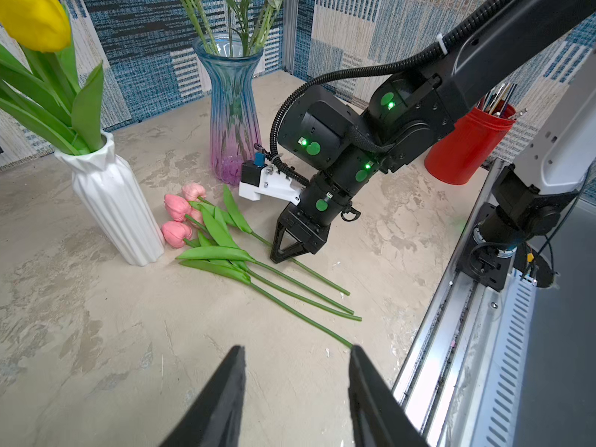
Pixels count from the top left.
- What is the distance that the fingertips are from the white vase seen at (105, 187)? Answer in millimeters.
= 279
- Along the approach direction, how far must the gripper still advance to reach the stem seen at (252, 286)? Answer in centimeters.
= 22.3
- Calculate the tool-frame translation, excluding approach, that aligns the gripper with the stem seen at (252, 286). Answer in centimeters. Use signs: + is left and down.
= [6.9, 16.3]
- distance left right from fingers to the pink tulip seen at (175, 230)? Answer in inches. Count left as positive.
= 7.4
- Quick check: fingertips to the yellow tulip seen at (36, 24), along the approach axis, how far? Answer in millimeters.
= 114
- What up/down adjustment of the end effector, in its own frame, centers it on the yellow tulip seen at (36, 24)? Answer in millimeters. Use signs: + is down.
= -116
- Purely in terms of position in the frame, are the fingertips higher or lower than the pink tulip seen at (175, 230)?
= Lower.
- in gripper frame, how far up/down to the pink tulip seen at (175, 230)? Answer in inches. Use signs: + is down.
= 4.0
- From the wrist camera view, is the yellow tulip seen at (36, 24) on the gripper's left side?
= Yes.
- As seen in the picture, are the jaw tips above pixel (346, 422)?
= Yes.
